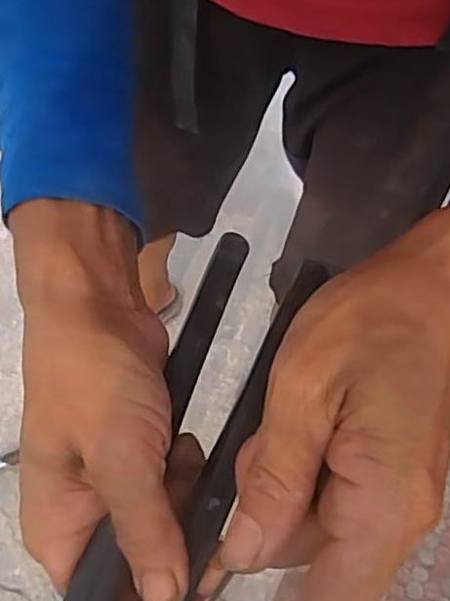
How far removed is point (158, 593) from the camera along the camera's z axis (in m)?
0.23

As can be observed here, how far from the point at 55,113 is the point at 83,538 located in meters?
0.18

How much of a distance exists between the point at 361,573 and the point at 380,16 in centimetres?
42.4

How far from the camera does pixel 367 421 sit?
18.3 centimetres

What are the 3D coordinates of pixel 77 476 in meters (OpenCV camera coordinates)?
(-0.055, 0.066, 0.233)

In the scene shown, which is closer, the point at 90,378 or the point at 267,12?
the point at 90,378

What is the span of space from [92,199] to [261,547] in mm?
167

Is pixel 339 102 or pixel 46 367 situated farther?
pixel 339 102

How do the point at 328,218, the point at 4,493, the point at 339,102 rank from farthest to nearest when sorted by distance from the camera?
1. the point at 4,493
2. the point at 328,218
3. the point at 339,102

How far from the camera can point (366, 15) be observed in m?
0.48

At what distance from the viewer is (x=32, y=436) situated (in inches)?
9.12

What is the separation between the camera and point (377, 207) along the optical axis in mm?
599

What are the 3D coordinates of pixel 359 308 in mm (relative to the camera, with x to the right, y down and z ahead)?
(43, 3, 201)

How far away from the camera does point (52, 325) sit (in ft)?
0.78

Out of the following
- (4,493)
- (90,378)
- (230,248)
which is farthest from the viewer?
(4,493)

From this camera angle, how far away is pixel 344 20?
0.49 meters

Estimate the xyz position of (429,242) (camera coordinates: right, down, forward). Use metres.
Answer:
(0.071, -0.019, 0.222)

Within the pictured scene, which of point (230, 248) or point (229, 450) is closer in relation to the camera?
point (229, 450)

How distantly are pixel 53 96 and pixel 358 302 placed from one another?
17.2 centimetres

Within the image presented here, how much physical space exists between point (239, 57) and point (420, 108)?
0.17 metres

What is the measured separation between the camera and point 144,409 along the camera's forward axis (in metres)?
0.23

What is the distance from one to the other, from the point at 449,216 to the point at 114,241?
13.8 cm

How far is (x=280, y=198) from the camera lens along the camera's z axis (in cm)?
130.2
